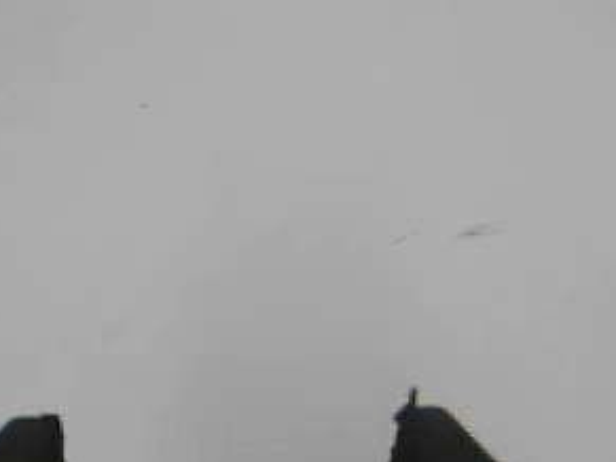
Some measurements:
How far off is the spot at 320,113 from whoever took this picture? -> Approx. 32.6 cm
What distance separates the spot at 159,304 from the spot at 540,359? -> Approx. 10.5 cm
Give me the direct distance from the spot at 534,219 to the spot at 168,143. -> Approx. 11.1 cm
